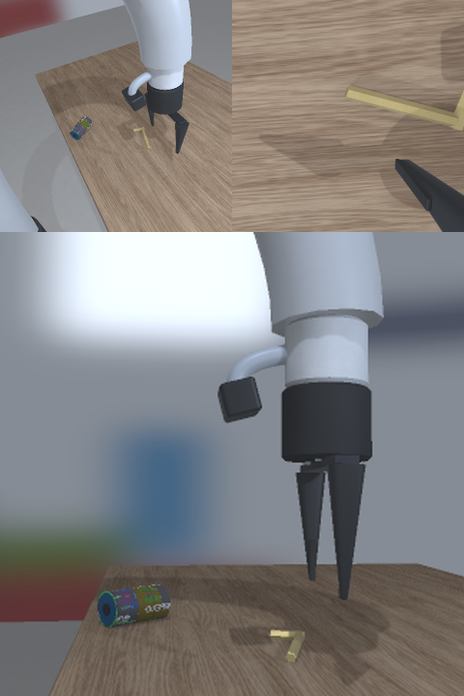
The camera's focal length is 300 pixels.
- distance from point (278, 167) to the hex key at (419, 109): 9.2 centimetres
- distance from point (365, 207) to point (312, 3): 13.3 centimetres
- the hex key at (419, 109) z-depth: 18.4 centimetres
